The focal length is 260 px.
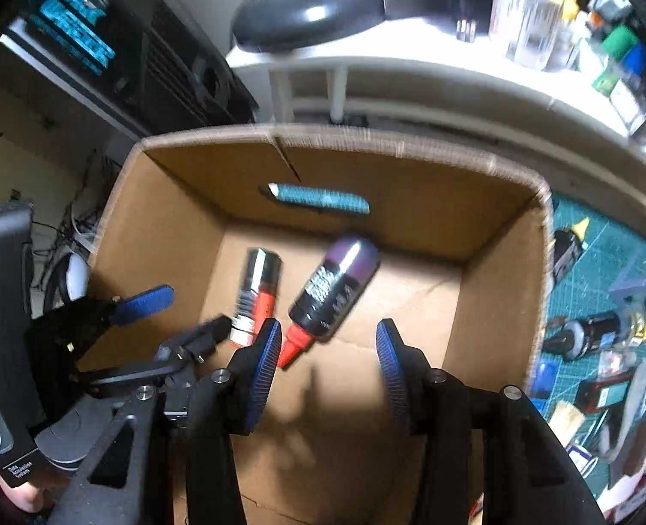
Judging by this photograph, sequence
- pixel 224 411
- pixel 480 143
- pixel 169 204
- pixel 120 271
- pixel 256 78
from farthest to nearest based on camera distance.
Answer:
pixel 256 78 → pixel 480 143 → pixel 169 204 → pixel 120 271 → pixel 224 411

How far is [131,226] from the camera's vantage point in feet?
0.603

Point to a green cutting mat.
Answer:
(604, 292)

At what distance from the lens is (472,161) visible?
11.1 cm

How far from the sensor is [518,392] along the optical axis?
0.061 metres

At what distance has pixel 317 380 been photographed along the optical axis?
9.36 inches

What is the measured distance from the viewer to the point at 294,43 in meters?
0.168

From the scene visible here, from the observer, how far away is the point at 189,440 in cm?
4.9

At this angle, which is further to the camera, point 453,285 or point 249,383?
point 453,285

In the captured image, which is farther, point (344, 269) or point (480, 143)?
point (480, 143)

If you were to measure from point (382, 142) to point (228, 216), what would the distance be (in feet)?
0.768

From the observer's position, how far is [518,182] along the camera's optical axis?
0.103m

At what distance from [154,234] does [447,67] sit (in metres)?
0.290

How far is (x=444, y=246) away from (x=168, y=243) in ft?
0.852

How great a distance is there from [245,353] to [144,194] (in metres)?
0.186

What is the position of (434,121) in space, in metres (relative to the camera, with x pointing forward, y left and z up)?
(0.276, -0.139, 0.177)

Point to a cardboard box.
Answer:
(500, 283)

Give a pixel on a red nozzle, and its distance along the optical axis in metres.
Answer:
(295, 343), 0.227 metres

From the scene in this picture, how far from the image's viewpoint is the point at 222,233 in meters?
0.305

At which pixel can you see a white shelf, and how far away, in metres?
(372, 49), 0.156 metres

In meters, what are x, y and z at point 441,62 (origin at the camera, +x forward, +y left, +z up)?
(0.144, -0.090, 0.153)
